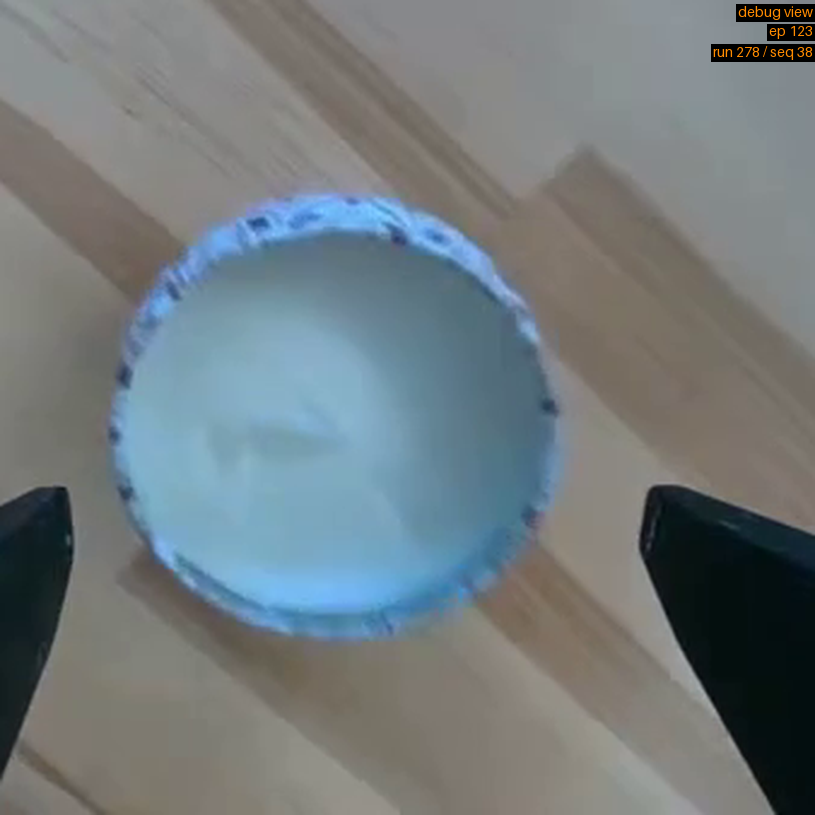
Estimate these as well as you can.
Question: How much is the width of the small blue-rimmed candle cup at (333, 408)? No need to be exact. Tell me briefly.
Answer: Around 6 cm, I'd say.

